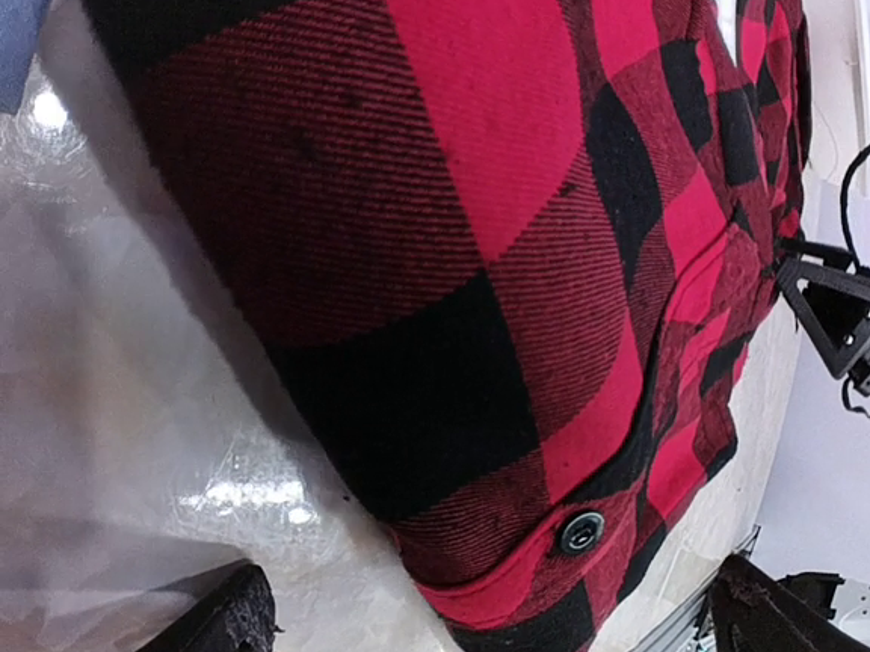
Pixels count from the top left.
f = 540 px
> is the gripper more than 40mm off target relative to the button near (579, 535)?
Nope
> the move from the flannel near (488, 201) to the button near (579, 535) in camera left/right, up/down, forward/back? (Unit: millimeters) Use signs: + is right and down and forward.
(20, 62, 41)
